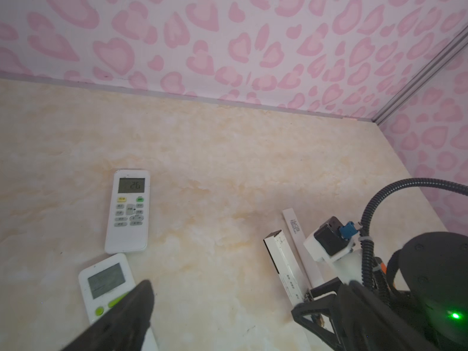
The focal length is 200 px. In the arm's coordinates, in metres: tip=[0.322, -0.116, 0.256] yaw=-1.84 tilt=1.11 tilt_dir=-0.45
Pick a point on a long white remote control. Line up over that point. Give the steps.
Long white remote control: at (127, 228)
Going straight down, the gripper lands at: (188, 316)
Gap right in the picture ~ -0.106 m
Gap up in the picture ~ 0.103 m
Picture right, in the arm's axes = (cos(yaw), sin(yaw)) = (cos(-1.84), sin(-1.84)) = (-0.266, -0.964)
Picture up, in the arm's axes = (-sin(yaw), cos(yaw)) = (0.964, -0.266)
Move = gap right * picture right + gap up * picture up = -0.106 * (-0.266, -0.964) + 0.103 * (0.964, -0.266) = (0.127, 0.075) m
New position = tip + move = (0.322, -0.116) + (0.127, 0.075) = (0.449, -0.041) m
Distance to move = sqrt(0.127**2 + 0.075**2) = 0.147 m
Lined up already (within 0.02 m)? 0.147 >= 0.02, so no
